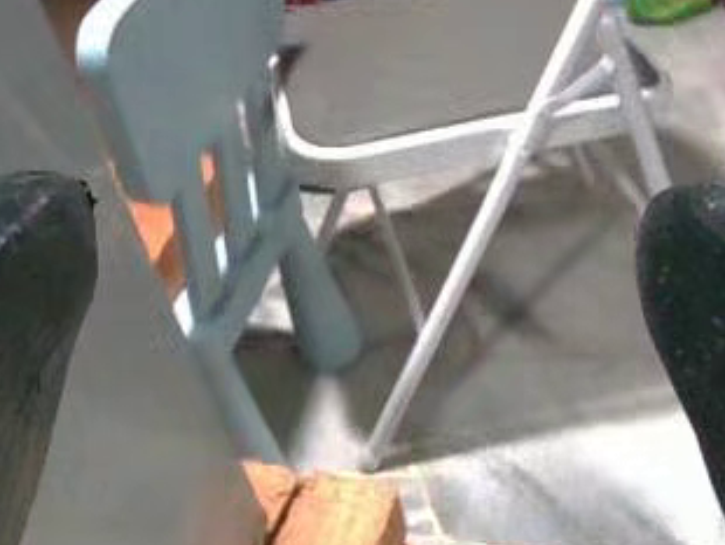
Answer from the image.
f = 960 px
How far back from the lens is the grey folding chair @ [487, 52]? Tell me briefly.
94.5cm from the camera.
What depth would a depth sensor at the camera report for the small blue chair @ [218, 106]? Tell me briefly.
It's about 83.8cm away.
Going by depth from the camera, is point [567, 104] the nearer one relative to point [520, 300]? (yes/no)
Yes.
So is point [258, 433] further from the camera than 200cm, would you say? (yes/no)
No.
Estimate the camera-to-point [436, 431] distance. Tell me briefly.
Estimated at 107.7cm.
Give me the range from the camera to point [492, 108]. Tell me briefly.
The camera is 86.9cm from point [492, 108].
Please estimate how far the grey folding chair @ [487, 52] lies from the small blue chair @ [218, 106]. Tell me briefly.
It's about 28.4cm.
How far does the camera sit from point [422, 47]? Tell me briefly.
Approximately 97.6cm.
